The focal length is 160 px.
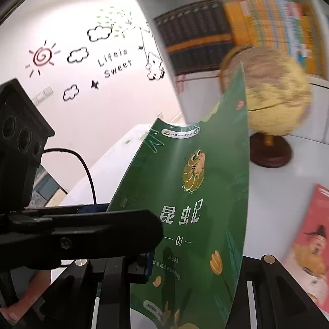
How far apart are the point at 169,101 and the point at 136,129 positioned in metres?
1.59

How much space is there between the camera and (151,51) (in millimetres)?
1687

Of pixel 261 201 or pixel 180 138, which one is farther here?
pixel 261 201

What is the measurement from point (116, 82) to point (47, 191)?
129.3cm

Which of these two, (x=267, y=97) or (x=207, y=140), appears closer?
(x=207, y=140)

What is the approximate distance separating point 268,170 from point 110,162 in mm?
535

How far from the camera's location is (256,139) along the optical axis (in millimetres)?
358

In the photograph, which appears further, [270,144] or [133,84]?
[133,84]

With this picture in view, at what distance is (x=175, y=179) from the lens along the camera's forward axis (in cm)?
15.8

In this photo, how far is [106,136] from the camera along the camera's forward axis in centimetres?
150.6

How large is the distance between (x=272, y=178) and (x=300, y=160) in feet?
0.35

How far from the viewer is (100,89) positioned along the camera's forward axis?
1349mm

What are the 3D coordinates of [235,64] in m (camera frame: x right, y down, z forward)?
(0.128, -0.190, 0.225)

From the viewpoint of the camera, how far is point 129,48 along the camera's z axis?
56.99 inches

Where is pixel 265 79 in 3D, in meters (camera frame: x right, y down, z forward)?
(0.154, -0.138, 0.179)

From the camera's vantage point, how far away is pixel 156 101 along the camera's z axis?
1947mm

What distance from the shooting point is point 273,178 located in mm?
277
